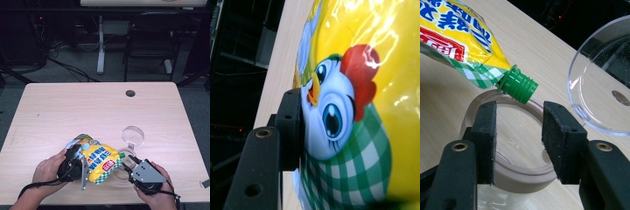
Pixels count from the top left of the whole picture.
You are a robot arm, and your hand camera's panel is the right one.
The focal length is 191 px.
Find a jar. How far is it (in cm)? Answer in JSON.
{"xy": [511, 172], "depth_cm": 10.9}
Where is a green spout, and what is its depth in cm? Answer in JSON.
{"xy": [519, 86], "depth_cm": 11.3}
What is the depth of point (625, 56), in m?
0.138
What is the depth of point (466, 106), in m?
0.256
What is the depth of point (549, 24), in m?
2.165
